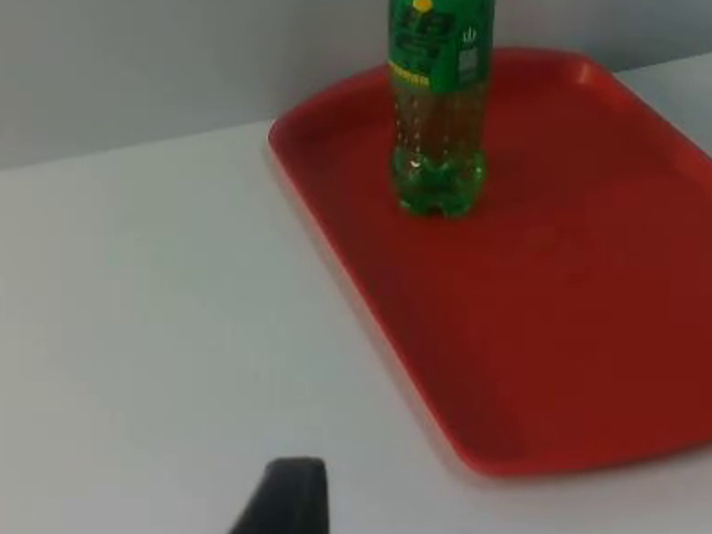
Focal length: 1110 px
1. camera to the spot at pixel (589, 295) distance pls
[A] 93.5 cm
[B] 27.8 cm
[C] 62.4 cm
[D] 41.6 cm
[C]
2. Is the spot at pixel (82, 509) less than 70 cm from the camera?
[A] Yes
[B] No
[A]
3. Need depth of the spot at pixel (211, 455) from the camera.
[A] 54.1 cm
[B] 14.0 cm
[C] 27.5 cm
[A]
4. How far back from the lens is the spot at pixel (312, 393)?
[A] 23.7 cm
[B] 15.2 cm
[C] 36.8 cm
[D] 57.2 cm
[D]
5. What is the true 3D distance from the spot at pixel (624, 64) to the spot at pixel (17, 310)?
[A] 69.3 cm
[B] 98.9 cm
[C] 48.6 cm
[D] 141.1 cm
[C]
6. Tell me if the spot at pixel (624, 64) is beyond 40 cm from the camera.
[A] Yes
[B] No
[A]
